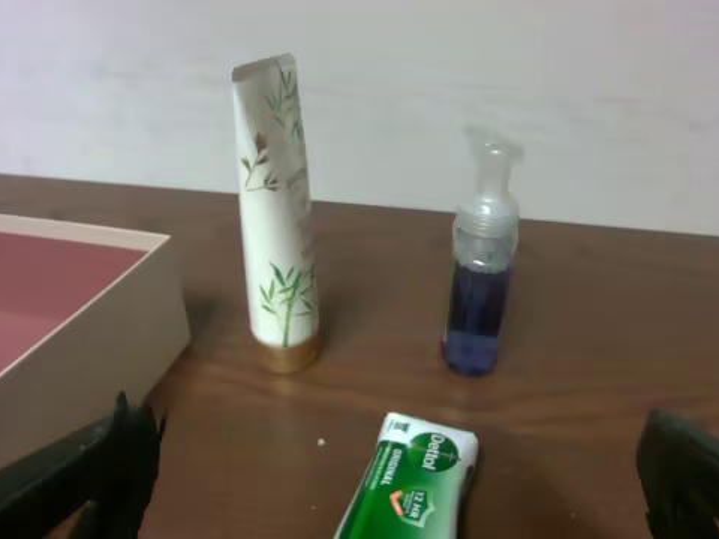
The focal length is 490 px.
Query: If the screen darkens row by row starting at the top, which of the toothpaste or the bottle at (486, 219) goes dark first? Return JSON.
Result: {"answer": "the bottle"}
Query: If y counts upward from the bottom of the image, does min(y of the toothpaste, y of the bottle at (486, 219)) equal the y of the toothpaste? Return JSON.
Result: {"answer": "yes"}
